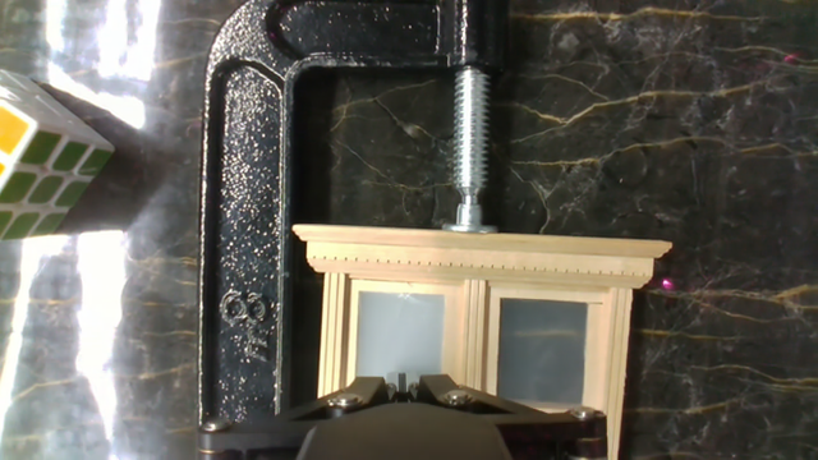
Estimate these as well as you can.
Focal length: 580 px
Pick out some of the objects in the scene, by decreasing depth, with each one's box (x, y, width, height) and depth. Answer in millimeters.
- miniature wooden cabinet: [294, 225, 377, 227], 267 mm
- black metal C-clamp: [199, 0, 308, 423], 259 mm
- Rubik's cube: [0, 70, 114, 170], 237 mm

